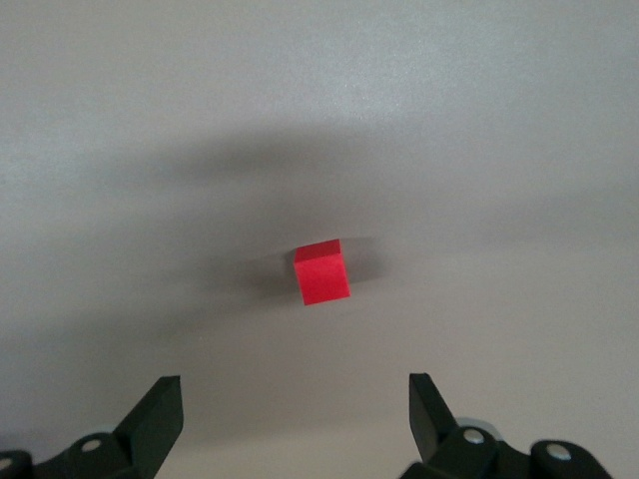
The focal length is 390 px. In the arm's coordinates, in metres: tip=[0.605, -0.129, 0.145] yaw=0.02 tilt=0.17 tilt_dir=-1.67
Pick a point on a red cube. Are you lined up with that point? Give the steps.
Red cube: pixel (321, 271)
Where the gripper would land: (308, 276)
Error right in the picture ≈ 0.010 m
Error up in the picture ≈ 0.003 m
Picture right, in the arm's axes = (cos(yaw), sin(yaw)) = (cos(0.02), sin(0.02)) = (1.000, 0.020)
Picture up, in the arm's axes = (-sin(yaw), cos(yaw)) = (-0.020, 1.000)
Move = error right × picture right + error up × picture up = 0.010 × (1.000, 0.020) + 0.003 × (-0.020, 1.000) = (0.010, 0.003) m
Target = tip + move = (0.605, -0.129) + (0.010, 0.003) = (0.615, -0.126) m
Length of the move = √(0.010² + 0.003²) = 0.010 m
Lined up (within 0.02 m)? 0.010 < 0.02, so yes
